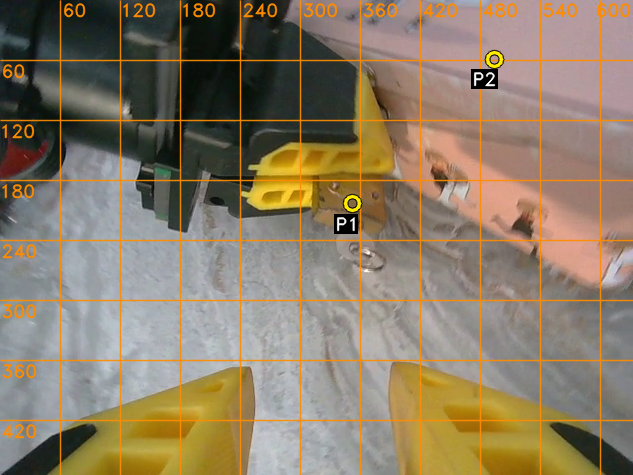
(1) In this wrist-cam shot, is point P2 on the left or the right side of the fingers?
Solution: right
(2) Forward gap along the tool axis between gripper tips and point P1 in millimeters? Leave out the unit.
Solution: 72
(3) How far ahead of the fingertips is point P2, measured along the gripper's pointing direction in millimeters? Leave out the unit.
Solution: 80
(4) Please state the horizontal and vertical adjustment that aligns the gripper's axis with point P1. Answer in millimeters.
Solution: 13 right, then 20 up
